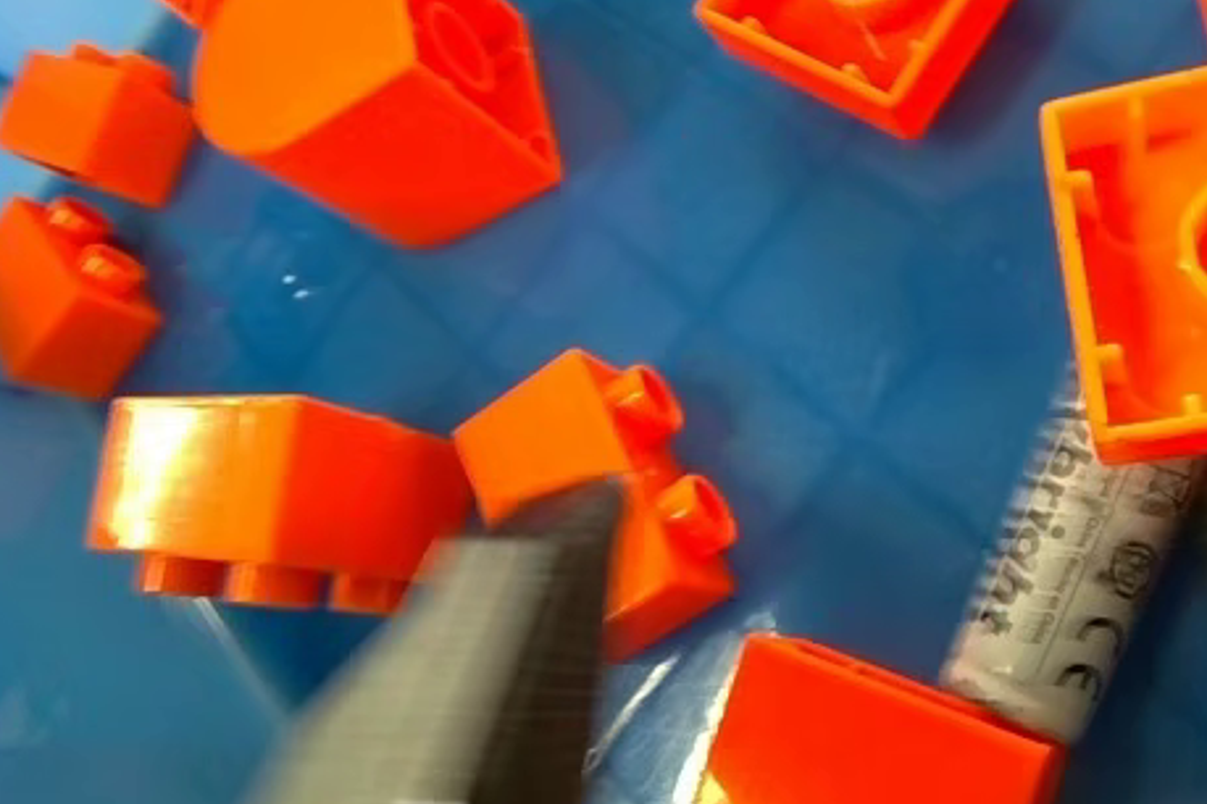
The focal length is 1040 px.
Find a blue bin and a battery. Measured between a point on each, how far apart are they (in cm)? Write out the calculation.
Blue bin: pixel (842, 290), depth: about 13.9 cm
Battery: pixel (1089, 532), depth: about 10.5 cm
Offset in the image plane: about 3.7 cm
Depth offset = 13.9 - 10.5 = 3.4 cm
Distance = sqrt(offset in the image plane^2 + depth offset^2) = sqrt(3.7^2 + 3.4^2) = 5.0 cm
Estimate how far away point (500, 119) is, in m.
0.159
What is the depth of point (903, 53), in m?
0.129
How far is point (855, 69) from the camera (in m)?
0.130
